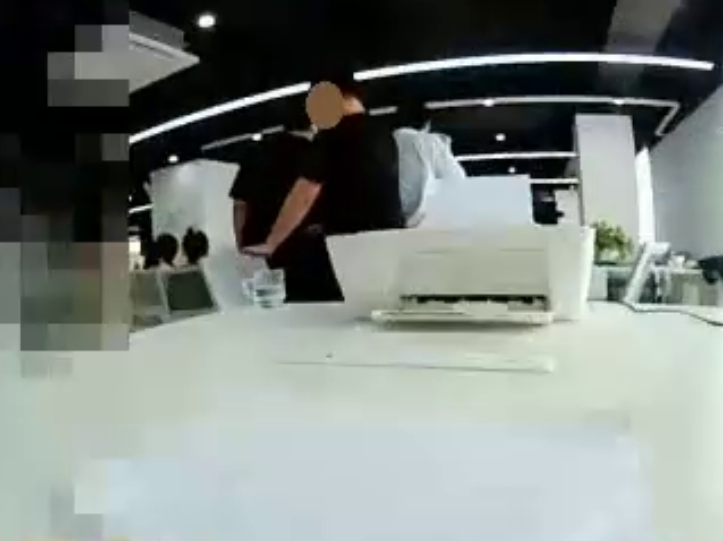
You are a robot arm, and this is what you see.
Nearer to camera: the spot at pixel (377, 490), or the spot at pixel (694, 93)? Tell me briefly.
=> Pretty sure it's the spot at pixel (377, 490).
Depth reading at the spot at pixel (712, 82)? Tell me briefly.
=> I'd estimate 3.44 m.
The spot at pixel (551, 21) — depth? Tell me briefly.
=> Estimated at 3.28 m.
Which is further off, the spot at pixel (477, 191) or the spot at pixel (567, 365)? Tell me briefly.
=> The spot at pixel (477, 191) is the farther one.
distance camera the spot at pixel (284, 82)
Tell me briefly.
=> About 4.42 m from the camera.
